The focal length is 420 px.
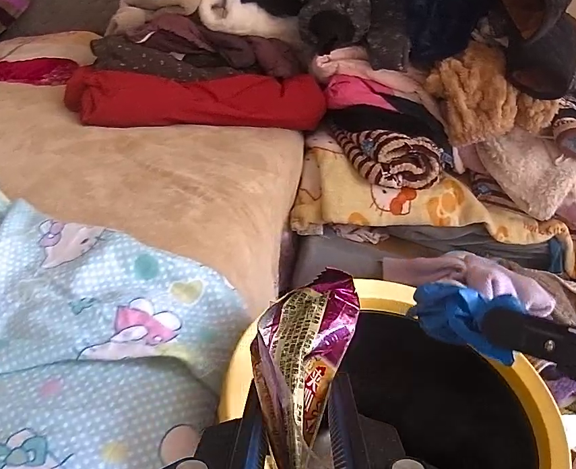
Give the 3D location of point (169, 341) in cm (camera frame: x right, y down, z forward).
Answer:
(-8.4, 7.3, 27.8)

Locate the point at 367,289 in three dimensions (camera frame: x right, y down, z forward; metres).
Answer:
(0.070, 0.047, 0.361)

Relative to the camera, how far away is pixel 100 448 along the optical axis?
205 millimetres

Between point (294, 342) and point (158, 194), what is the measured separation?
0.439m

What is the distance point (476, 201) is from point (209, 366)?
748 millimetres

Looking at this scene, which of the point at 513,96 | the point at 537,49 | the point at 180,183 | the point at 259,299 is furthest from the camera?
the point at 513,96

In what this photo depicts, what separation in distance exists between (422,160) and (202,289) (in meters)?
0.612

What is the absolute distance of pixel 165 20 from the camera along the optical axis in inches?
30.98

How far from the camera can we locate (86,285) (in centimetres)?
30.7

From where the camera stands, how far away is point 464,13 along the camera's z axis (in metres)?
0.724

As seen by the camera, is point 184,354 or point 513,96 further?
point 513,96

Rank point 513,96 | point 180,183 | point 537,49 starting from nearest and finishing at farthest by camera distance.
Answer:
1. point 180,183
2. point 537,49
3. point 513,96

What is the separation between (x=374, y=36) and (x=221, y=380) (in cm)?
75.2

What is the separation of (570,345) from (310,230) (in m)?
0.744

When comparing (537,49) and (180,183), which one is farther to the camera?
(537,49)

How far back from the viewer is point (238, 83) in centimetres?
80.8

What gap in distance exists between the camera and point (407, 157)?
0.807 metres

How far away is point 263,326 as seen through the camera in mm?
106

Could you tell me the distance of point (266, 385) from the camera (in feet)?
0.318

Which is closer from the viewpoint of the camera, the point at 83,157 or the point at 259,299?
the point at 259,299

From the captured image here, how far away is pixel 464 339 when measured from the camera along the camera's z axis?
193 millimetres

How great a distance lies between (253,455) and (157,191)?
18.46 inches

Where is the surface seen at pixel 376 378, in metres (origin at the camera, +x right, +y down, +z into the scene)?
(0.086, 0.137, 0.375)
